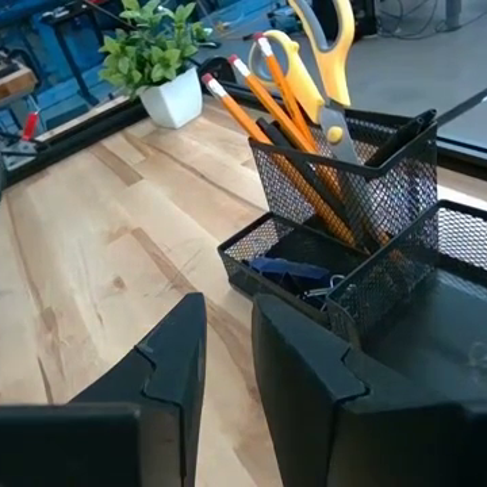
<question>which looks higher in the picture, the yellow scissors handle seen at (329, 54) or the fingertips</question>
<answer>the yellow scissors handle seen at (329, 54)</answer>
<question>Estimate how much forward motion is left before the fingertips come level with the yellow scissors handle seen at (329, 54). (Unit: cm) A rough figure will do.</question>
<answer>approximately 21 cm</answer>
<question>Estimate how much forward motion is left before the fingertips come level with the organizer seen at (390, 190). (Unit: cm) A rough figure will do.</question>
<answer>approximately 14 cm</answer>
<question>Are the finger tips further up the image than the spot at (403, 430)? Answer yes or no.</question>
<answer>yes</answer>
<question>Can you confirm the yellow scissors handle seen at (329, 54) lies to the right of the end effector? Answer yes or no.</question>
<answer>yes</answer>
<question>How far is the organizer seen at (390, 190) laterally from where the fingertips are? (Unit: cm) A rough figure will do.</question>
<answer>10 cm to the right</answer>
